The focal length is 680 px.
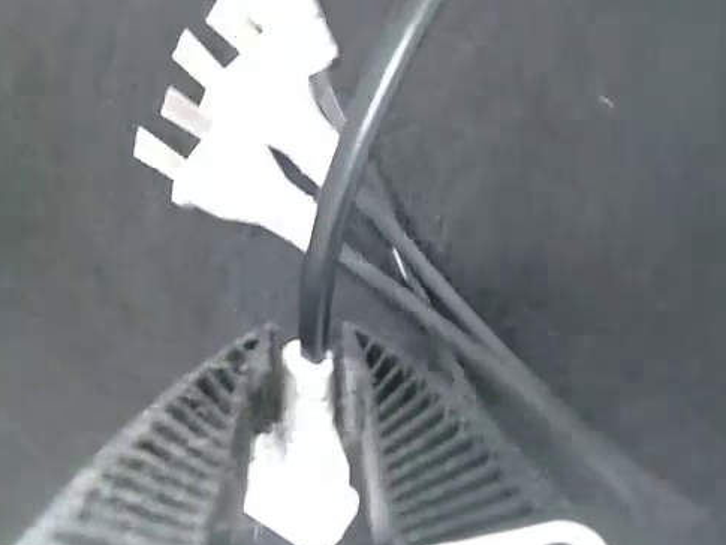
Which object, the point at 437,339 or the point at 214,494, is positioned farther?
the point at 437,339

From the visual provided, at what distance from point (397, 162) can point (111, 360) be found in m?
0.092

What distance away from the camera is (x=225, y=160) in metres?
0.167

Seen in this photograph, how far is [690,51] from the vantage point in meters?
0.176

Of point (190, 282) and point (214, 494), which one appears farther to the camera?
point (190, 282)

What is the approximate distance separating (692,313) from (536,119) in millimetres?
65

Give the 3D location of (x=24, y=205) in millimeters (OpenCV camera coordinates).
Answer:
(-88, -17, 176)

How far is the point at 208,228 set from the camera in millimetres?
177

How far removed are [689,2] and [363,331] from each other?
12.5 cm

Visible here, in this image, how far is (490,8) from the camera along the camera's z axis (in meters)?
0.174

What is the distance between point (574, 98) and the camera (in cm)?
17.6

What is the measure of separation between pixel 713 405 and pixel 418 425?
0.118 meters

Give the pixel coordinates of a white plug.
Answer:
[306,466]

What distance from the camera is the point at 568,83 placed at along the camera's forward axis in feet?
0.577

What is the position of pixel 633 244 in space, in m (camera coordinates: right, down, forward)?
(0.071, -0.007, 0.179)

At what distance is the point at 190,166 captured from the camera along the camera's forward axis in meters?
0.172

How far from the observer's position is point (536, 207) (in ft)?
0.585
